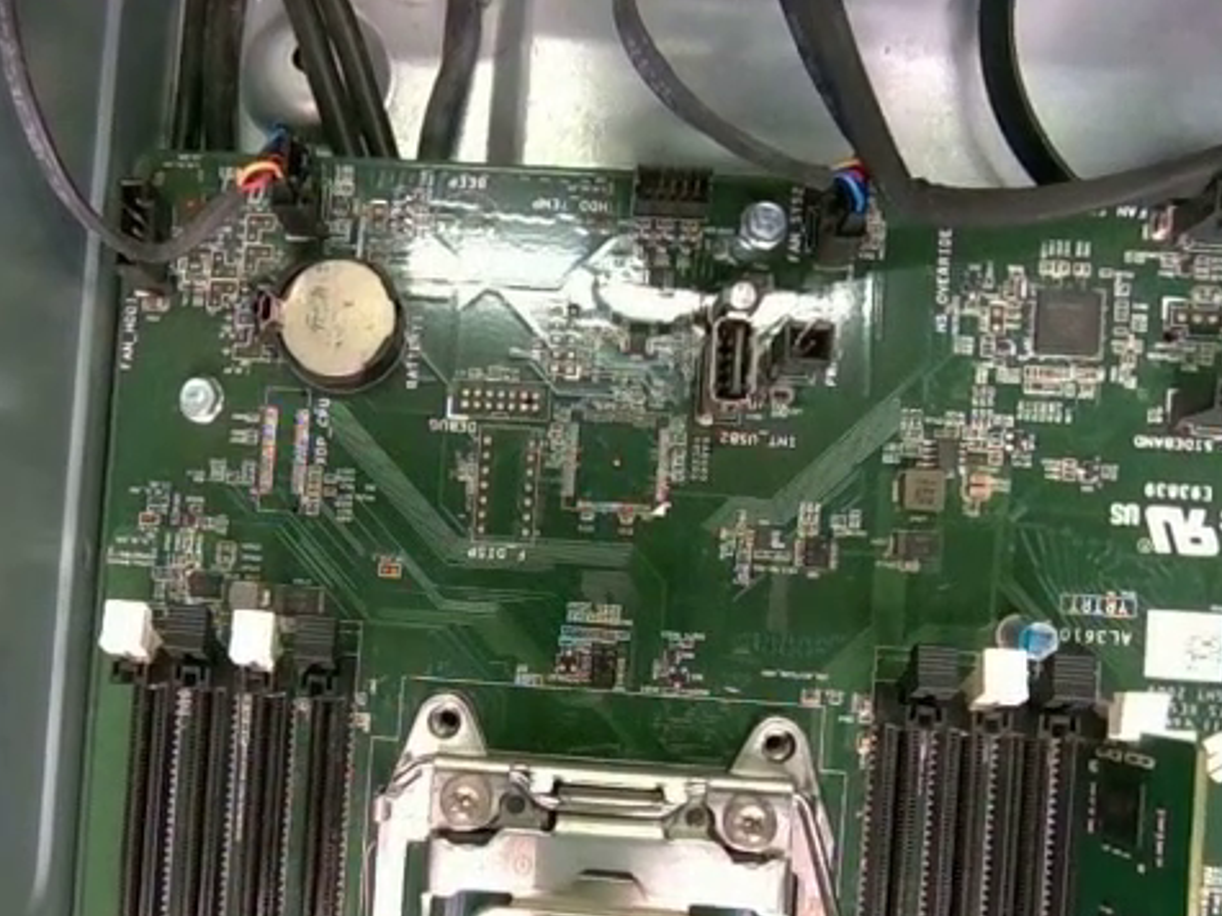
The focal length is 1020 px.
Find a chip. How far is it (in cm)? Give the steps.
Position in the image: (1066, 312)
Edges: (1035, 322), (1102, 322)
Size in the image = 1102 - 1035 = 67 px
Physical size ≈ 1.1 cm
Distance = focal length * physical size / size in the image = 1020 * 1.1 / 67 = 16.7 cm
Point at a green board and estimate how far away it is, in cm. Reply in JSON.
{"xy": [631, 575], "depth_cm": 17.3}
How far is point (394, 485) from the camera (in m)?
0.175
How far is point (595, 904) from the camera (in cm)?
16.5
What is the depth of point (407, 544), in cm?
17.4
